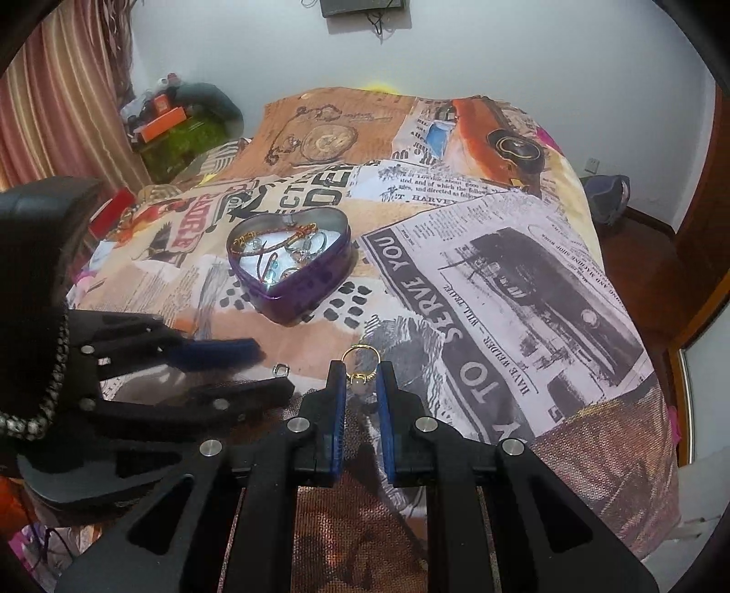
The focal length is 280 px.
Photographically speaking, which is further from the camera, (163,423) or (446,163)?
(446,163)

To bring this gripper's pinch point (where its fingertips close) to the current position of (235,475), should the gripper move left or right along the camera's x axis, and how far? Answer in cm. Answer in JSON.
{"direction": "left", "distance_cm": 3.4}

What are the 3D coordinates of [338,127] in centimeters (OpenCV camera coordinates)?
(-4.0, -40.0, 55.9)

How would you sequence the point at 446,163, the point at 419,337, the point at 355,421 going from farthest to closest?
the point at 446,163, the point at 419,337, the point at 355,421

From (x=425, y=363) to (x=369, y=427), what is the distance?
0.05 meters

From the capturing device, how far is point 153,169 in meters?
1.30

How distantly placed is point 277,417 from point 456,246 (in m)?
0.19

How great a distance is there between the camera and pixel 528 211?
0.24 meters

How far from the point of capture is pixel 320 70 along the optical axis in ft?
3.58

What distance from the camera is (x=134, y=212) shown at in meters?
0.76

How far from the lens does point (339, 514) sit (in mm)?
102

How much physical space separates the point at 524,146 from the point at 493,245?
0.47m

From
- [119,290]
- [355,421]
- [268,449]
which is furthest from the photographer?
[119,290]

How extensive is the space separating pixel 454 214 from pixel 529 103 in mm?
1328

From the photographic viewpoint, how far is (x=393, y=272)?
0.697 ft

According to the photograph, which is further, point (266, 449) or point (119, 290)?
point (119, 290)

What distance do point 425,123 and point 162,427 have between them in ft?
2.31

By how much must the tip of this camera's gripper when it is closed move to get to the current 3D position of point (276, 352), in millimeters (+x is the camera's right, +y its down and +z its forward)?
(-52, -4, 44)

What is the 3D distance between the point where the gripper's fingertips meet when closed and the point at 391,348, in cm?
4.1

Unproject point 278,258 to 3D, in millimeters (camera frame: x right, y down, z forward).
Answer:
(-56, -31, 196)

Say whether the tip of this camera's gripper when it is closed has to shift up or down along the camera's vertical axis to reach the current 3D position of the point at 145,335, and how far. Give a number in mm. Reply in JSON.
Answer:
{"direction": "up", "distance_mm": 19}

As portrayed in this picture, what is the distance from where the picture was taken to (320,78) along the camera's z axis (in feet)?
3.71

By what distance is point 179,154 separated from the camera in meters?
1.19

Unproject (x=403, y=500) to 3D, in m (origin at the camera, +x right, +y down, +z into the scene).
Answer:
(0.022, 0.092, 0.105)

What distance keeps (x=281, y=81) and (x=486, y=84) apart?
107.7 centimetres

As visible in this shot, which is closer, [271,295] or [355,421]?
[355,421]

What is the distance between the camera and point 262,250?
20.6 centimetres
